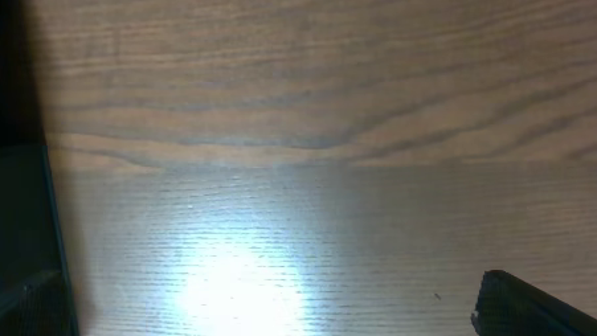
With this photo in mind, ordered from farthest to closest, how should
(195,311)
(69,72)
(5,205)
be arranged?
(195,311) > (69,72) > (5,205)

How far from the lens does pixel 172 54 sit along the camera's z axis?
307 mm

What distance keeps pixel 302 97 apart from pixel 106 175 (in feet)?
0.543

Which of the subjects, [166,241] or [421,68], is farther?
[166,241]

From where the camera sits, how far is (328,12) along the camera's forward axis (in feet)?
0.960

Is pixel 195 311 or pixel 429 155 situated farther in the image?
pixel 195 311

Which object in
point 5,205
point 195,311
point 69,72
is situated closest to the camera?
point 5,205

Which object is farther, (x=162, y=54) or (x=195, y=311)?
(x=195, y=311)

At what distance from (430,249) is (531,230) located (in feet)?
0.225

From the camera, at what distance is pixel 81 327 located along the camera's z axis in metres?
0.357

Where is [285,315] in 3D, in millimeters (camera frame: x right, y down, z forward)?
(-11, 114, 338)

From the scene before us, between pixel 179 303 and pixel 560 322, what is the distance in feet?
1.030

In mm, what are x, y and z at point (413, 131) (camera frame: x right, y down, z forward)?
(79, -26, 303)

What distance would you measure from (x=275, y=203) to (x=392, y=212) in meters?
0.085

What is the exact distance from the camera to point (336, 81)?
301mm

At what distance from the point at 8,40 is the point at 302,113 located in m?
0.237

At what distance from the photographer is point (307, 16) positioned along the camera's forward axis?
0.294m

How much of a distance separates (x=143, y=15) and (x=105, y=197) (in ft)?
0.475

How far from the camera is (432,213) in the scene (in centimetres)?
31.4

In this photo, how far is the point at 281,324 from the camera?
34.0cm

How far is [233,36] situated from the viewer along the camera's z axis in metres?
0.301

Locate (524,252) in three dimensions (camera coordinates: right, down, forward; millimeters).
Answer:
(158, 58, 313)

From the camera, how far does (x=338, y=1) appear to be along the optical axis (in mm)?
291
